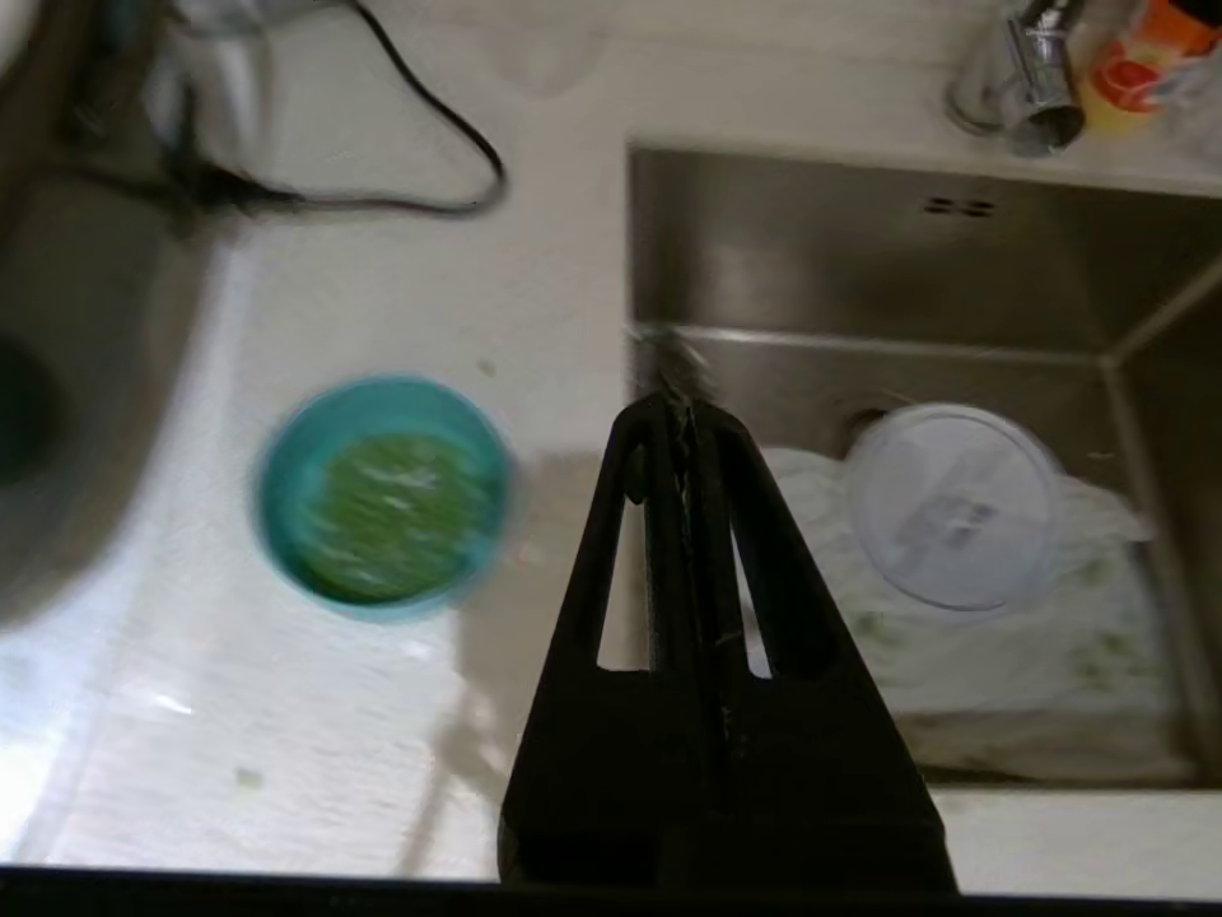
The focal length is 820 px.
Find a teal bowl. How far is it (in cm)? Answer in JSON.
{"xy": [386, 558], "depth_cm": 39.0}
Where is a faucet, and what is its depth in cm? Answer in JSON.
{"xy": [1008, 97], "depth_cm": 50.5}
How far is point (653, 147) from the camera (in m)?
0.542
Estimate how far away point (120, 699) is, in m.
0.362
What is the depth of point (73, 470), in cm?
32.1
